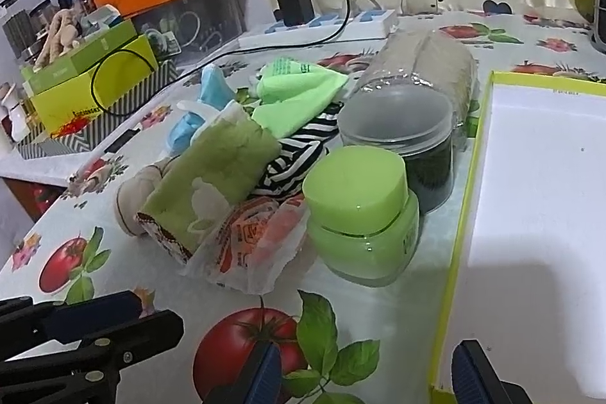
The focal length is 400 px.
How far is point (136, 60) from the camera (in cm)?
53.0
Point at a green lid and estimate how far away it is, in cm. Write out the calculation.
Location: (356, 188)
Opposite edges: (303, 190), (407, 190)
Apparent span = 407 - 303 = 104 px
Physical span ≈ 5.0 cm
Depth = focal length · physical span / apparent span = 400 · 5.0 / 104 = 19.2 cm
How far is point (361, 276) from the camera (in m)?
0.21
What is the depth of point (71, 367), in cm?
11.0
